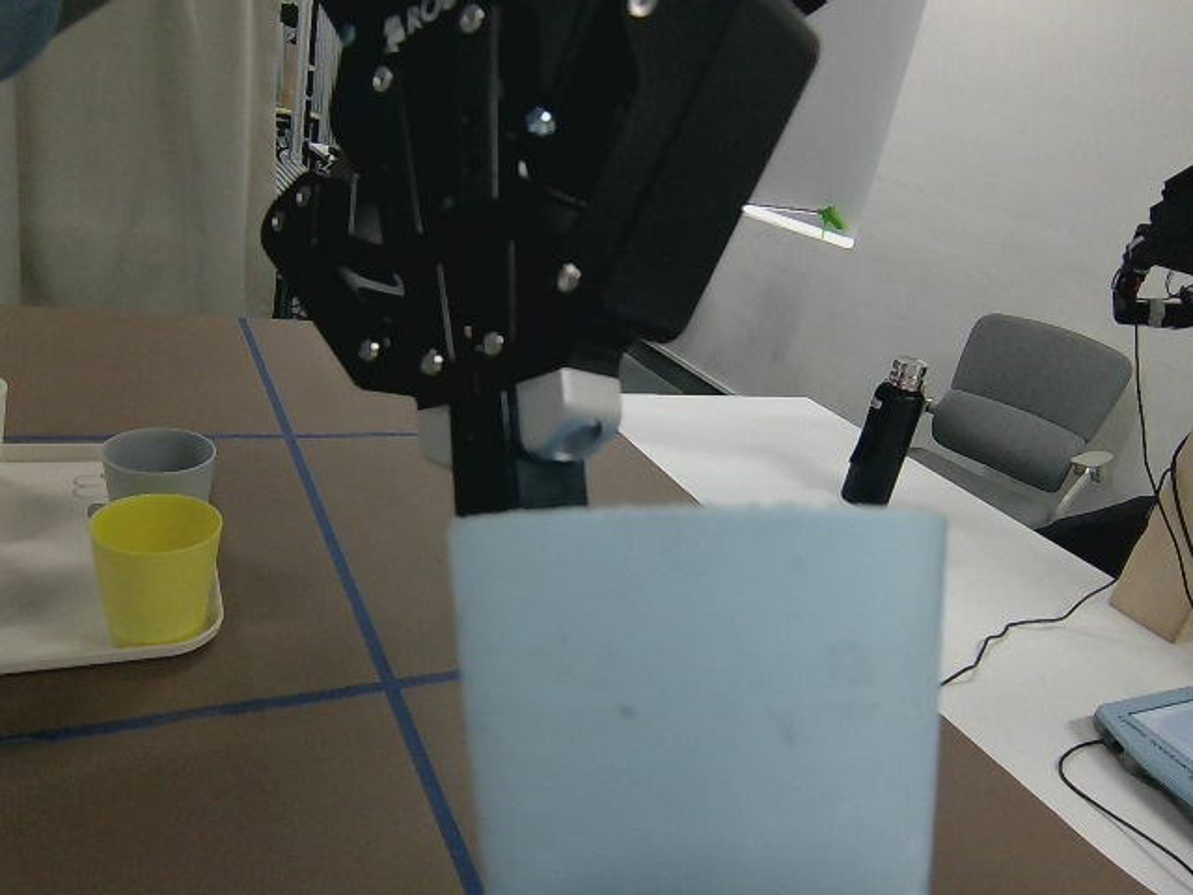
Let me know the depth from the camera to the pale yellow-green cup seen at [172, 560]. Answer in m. 0.53 m
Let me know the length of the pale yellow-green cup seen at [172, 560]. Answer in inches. 4 in
